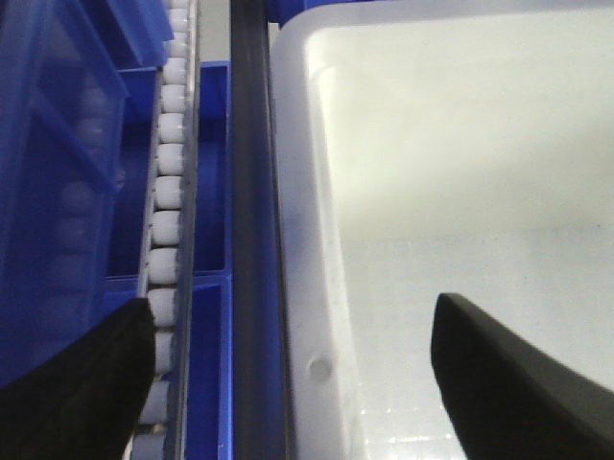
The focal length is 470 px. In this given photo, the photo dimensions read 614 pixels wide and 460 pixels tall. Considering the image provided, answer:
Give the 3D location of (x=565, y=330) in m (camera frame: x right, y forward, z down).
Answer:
(0.195, 0.339, 0.088)

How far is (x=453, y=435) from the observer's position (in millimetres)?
306

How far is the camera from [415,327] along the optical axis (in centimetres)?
34.3

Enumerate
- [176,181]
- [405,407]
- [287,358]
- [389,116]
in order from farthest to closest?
1. [176,181]
2. [405,407]
3. [389,116]
4. [287,358]

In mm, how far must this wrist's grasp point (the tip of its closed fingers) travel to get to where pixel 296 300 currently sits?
25

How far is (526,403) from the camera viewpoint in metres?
0.075

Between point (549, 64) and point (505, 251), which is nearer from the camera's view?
point (549, 64)

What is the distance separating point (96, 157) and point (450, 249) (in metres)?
0.285

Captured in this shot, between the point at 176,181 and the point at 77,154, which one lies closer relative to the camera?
the point at 77,154

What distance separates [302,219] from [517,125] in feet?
0.493

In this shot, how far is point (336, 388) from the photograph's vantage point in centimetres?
13.6

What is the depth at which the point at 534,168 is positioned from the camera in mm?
282

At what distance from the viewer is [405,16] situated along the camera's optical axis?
0.618ft

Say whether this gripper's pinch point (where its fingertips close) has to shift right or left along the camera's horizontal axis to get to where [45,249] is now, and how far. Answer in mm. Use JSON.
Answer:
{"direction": "left", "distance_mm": 152}

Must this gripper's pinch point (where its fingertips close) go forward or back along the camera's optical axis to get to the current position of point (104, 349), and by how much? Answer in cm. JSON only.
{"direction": "back", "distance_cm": 3.2}

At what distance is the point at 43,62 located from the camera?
0.947 feet

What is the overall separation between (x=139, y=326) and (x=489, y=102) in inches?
7.62

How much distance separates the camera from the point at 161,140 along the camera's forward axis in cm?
46.2

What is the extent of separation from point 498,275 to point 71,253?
0.311 meters

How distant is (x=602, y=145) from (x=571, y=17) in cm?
10.4

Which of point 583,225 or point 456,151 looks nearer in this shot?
point 456,151

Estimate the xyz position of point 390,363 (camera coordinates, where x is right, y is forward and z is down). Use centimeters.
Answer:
(6.8, 33.0, 10.9)

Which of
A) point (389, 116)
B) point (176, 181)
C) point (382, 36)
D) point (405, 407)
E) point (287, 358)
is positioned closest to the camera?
point (287, 358)

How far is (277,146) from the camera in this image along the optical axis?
169 millimetres

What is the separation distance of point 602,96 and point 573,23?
0.055m

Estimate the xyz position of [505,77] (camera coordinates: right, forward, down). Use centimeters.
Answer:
(9.5, 21.3, -5.9)

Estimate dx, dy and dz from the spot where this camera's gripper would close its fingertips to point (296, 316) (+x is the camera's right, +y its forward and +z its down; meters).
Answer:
(0.001, 0.023, 0.003)
